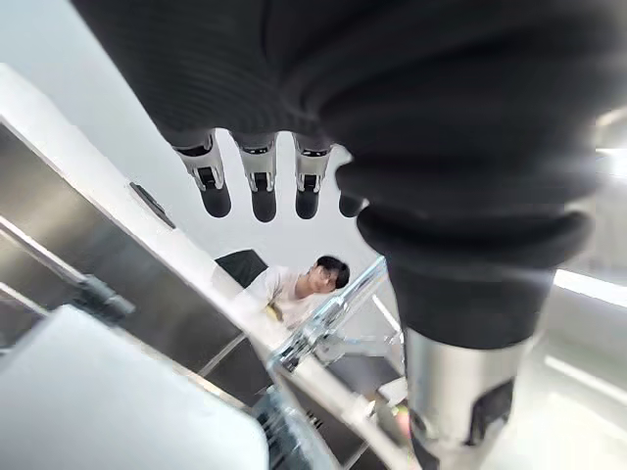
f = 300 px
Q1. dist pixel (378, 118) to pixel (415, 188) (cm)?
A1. approx. 1.4 centimeters

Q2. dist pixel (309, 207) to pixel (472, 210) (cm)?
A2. approx. 14.5 centimeters

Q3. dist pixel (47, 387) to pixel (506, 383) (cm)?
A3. approx. 17.2 centimeters

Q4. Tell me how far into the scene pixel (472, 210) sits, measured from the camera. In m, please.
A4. approx. 0.051 meters

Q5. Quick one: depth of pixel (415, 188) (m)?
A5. approx. 0.054 meters

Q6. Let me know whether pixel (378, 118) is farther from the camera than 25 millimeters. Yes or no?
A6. yes

